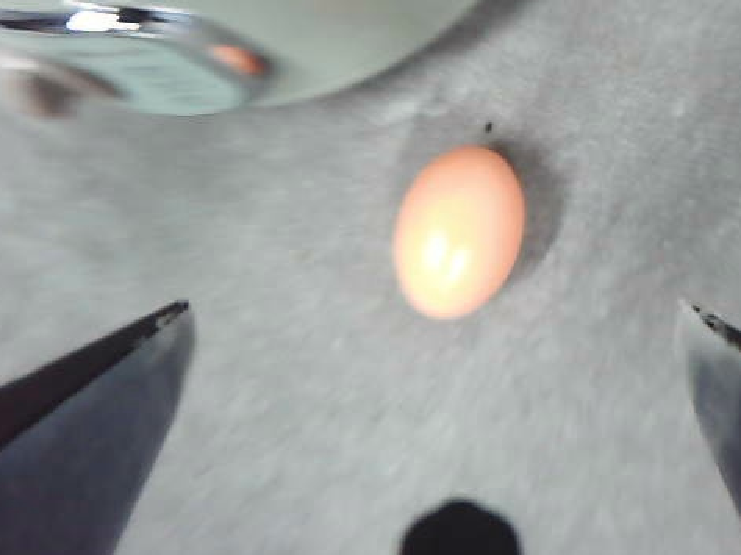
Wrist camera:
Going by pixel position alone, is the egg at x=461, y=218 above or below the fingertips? above
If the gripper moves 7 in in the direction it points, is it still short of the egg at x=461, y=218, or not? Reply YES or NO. NO
